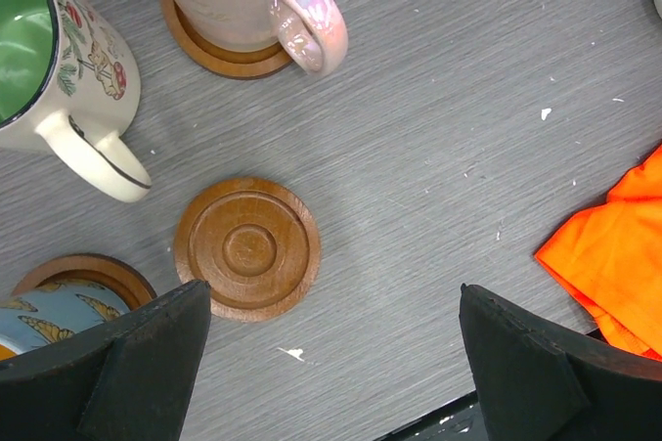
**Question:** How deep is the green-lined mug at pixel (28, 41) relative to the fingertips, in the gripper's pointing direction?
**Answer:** 19.8 cm

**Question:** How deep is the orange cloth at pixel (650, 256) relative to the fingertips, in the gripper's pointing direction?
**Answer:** 12.4 cm

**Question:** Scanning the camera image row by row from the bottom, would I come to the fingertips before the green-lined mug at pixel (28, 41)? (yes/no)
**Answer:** yes

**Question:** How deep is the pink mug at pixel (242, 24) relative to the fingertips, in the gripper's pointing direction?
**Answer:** 17.0 cm

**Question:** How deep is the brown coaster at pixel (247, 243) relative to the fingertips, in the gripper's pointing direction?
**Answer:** 11.9 cm

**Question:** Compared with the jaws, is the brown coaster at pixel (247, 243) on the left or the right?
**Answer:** left

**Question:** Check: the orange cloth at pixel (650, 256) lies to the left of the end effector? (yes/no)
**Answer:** no

